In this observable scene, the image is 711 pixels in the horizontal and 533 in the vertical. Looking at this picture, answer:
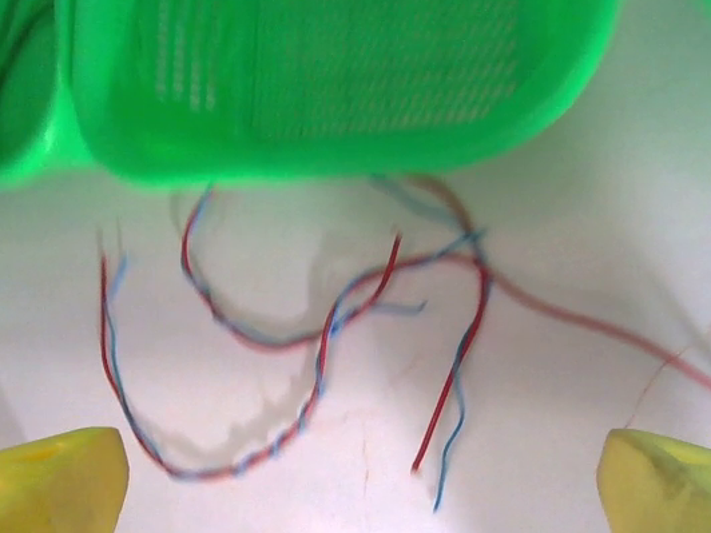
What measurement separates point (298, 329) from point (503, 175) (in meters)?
0.150

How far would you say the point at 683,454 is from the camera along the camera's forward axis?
0.081 meters

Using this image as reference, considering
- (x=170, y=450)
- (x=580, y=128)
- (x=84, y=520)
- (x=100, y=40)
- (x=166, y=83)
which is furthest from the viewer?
(x=170, y=450)

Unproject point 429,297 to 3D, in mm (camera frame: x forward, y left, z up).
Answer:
(290, -41, -17)

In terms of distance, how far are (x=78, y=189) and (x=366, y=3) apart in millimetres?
271

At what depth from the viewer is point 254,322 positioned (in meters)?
0.339

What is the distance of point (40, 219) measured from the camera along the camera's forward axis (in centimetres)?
43.8

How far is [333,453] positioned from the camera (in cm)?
30.9

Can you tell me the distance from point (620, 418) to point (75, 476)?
9.45 inches

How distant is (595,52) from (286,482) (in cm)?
28.0

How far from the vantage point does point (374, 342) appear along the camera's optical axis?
302mm

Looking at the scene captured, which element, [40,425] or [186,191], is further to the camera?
[40,425]

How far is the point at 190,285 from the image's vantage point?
0.364m

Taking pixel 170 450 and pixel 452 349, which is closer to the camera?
pixel 452 349

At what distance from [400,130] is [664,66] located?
0.440 feet

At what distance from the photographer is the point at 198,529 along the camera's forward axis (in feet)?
1.144

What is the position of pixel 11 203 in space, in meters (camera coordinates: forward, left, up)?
(0.457, 0.302, 0.055)

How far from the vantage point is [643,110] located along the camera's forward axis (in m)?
0.251

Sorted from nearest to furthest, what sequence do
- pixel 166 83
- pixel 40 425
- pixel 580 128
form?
pixel 580 128 < pixel 166 83 < pixel 40 425

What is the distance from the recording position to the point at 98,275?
15.90 inches

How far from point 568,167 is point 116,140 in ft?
0.763

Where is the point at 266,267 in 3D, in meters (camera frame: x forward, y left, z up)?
(0.337, 0.057, -0.001)

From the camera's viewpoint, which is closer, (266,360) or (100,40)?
(100,40)
